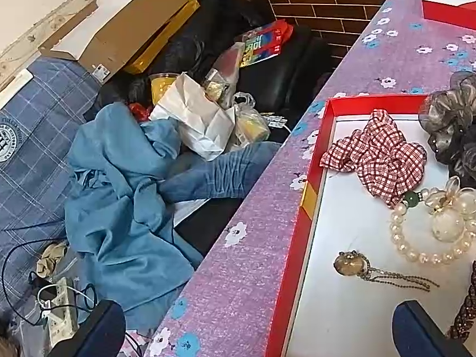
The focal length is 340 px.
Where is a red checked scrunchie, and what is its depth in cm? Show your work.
Position in the image: (379, 154)
Edge pixels: (351, 135), (408, 192)
Span in the image = sqrt((408 - 351)**2 + (192 - 135)**2) = 81 px
Real span ~ 6.2 cm
Distance from the camera = focal length * real span / span in the image = 340 * 6.2 / 81 = 26.0 cm
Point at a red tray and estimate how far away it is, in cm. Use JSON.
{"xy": [410, 331], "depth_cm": 9.3}
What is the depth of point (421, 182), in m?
0.26
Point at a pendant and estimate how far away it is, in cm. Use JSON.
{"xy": [354, 264], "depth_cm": 23.0}
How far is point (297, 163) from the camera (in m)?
0.33
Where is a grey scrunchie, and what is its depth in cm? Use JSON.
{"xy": [467, 126], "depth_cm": 22.1}
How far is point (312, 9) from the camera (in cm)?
98.9
